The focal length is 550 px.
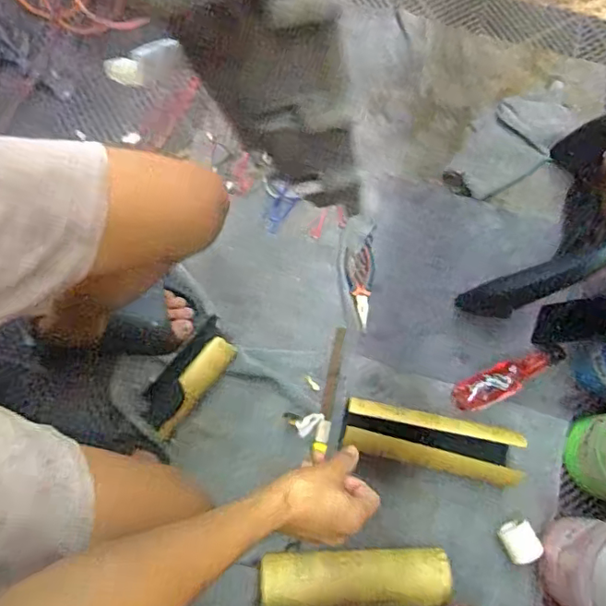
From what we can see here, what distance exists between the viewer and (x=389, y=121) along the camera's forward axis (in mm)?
1066

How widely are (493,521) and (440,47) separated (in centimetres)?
88.4

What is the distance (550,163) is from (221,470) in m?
0.82

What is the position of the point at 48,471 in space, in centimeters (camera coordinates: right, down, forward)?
(-21.2, 14.0, 45.6)

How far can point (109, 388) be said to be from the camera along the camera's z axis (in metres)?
0.92

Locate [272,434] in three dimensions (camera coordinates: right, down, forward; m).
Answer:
(-0.051, 0.219, 0.916)

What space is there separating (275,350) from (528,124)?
0.64 meters

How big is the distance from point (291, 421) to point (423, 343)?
0.907ft

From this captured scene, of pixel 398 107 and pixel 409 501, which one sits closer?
pixel 409 501

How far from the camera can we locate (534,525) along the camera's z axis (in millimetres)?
870

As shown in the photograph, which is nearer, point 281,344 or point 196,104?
point 281,344

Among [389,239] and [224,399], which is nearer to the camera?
[224,399]

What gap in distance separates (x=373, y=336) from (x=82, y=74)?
2.525 ft

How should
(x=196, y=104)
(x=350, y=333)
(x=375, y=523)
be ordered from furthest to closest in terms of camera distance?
(x=196, y=104)
(x=350, y=333)
(x=375, y=523)

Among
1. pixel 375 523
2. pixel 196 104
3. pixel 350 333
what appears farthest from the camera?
pixel 196 104

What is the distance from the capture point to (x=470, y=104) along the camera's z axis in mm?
1067

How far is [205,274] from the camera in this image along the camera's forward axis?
0.97 metres

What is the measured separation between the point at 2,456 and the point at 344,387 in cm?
60.6

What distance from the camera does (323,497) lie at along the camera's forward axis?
50.1 cm

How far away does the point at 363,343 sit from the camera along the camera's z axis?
98.6 cm

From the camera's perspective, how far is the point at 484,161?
1045 mm

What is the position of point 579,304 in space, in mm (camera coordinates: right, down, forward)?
(454, 3, 909)

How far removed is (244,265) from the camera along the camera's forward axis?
0.98 metres
